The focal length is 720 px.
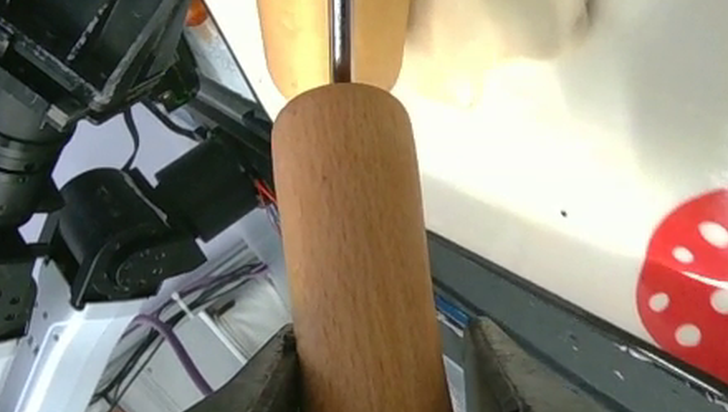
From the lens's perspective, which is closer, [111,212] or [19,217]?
[19,217]

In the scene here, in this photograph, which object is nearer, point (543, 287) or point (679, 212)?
point (679, 212)

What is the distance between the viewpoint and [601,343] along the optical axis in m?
0.24

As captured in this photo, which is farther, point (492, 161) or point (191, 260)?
point (191, 260)

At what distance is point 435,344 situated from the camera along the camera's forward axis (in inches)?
4.75

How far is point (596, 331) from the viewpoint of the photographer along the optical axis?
24.1cm

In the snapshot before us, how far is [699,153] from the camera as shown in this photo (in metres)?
0.14

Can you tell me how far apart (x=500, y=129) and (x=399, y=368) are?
0.361ft

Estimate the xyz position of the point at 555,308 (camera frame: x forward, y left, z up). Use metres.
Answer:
(0.258, -0.070, -0.038)

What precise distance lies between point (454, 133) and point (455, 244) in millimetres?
80

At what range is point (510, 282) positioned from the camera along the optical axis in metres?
0.28

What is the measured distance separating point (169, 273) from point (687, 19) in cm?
43.4

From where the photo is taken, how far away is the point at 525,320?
28.7 centimetres

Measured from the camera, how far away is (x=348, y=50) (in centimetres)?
15.1

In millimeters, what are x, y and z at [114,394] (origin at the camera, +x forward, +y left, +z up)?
(870, 301, -229)

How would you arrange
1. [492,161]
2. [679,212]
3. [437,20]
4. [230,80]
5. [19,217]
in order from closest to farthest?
[679,212]
[437,20]
[492,161]
[19,217]
[230,80]

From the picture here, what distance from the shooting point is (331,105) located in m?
0.13

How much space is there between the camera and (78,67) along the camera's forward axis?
1.114 ft

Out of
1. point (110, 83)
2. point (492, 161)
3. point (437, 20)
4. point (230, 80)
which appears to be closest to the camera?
point (437, 20)

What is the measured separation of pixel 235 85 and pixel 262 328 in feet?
1.95

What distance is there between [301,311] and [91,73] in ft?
0.85

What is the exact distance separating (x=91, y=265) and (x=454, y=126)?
1.043 feet

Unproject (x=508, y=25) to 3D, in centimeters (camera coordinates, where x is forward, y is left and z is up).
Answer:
(16.7, -3.4, 4.2)
